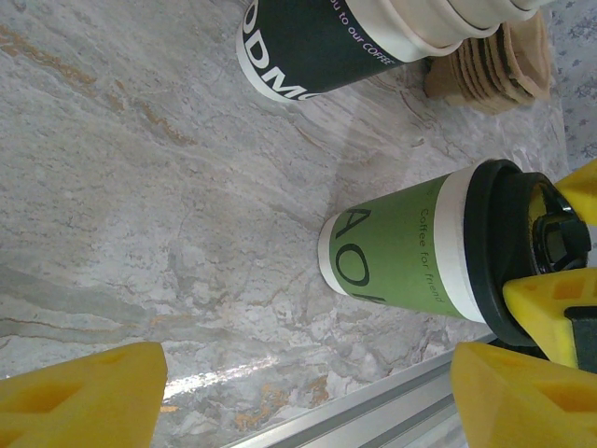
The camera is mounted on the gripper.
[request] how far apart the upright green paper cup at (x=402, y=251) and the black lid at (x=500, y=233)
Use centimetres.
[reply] Just about 4.7 centimetres.
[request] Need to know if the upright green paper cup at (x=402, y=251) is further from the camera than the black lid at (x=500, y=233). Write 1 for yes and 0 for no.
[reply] 1
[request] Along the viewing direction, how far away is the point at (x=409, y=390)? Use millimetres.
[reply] 306 millimetres, roughly.
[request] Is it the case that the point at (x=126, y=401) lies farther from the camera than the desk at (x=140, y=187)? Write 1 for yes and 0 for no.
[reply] 0
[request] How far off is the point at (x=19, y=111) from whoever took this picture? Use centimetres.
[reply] I'd estimate 15.3 centimetres.
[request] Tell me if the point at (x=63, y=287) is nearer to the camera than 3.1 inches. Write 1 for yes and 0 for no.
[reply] 0
